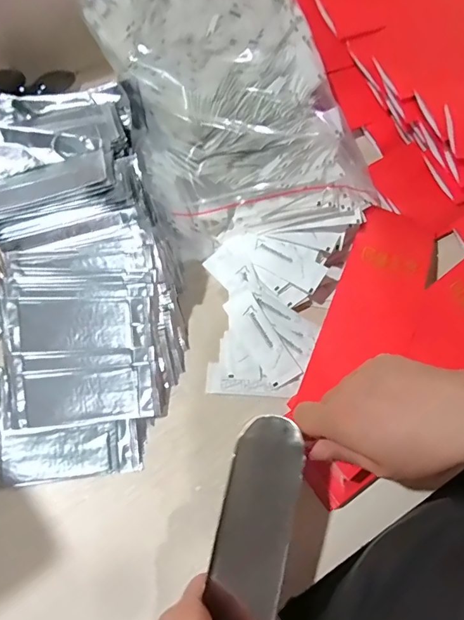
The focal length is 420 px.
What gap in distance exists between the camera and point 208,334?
0.42 meters

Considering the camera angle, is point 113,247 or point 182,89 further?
point 182,89

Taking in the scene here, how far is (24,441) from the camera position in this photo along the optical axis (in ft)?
1.16

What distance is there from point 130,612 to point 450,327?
352 millimetres

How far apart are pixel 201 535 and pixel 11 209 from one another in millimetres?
310

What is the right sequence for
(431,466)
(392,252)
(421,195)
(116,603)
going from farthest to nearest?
(421,195) → (392,252) → (116,603) → (431,466)

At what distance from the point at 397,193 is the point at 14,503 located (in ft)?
1.59

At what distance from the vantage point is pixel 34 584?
0.33 m

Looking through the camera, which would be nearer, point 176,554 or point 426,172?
point 176,554

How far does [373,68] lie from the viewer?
498 millimetres

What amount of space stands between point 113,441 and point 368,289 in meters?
0.26

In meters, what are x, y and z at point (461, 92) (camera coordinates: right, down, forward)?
(0.264, -0.248, 0.484)

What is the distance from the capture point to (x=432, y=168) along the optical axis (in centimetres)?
47.8

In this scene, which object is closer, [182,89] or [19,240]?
[19,240]

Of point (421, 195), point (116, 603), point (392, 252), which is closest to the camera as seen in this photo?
point (116, 603)

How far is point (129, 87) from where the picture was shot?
39.5 centimetres

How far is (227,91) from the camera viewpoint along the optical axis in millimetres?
425

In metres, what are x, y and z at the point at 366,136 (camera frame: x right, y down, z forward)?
(0.163, -0.208, 0.511)

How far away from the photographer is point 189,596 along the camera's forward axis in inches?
11.15

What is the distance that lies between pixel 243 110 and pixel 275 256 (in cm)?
14.4

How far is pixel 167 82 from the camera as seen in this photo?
0.41 m

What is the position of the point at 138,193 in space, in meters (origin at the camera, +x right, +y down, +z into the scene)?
(-0.078, -0.097, 0.361)

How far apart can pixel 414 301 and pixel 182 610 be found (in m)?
0.30
